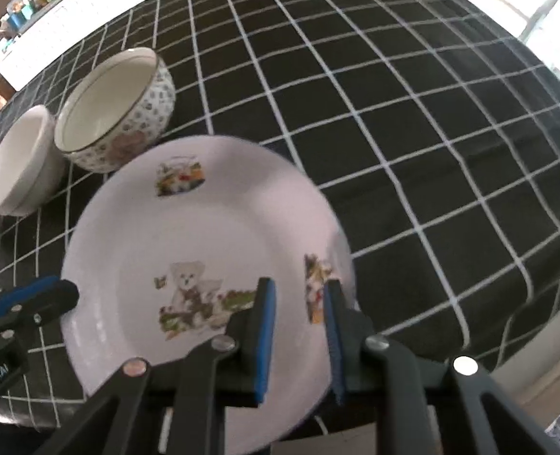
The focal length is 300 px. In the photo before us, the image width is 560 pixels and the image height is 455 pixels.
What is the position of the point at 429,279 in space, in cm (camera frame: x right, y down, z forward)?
(8.4, 3.0, 14.9)

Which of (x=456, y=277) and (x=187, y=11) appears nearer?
(x=456, y=277)

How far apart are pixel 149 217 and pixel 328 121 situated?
0.14m

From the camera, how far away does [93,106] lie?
20.0 centimetres

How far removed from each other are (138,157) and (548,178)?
11.64 inches

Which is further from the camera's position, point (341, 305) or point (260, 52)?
point (260, 52)

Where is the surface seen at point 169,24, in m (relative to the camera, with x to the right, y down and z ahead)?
(-0.147, -0.257, 0.292)

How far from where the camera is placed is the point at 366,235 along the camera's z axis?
0.542ft

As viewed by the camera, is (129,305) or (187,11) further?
(187,11)

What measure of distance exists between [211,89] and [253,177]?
0.395 feet

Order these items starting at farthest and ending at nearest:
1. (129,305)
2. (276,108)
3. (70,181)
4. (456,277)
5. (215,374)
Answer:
(70,181) > (276,108) > (129,305) > (456,277) > (215,374)

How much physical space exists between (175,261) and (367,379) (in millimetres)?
137

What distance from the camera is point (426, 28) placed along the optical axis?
0.22m

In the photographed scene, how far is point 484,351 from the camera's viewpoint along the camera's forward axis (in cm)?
12.8

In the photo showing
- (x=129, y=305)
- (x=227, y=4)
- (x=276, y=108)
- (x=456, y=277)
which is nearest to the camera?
(x=456, y=277)

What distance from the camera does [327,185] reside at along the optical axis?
0.592 ft

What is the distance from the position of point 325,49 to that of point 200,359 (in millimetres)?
252

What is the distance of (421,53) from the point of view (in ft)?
0.67

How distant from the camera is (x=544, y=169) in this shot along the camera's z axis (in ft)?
0.50

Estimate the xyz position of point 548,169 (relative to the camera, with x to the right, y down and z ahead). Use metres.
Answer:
(0.205, -0.041, 0.150)

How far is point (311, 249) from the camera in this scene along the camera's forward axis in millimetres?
145

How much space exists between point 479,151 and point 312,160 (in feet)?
0.40

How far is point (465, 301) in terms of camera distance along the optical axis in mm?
139
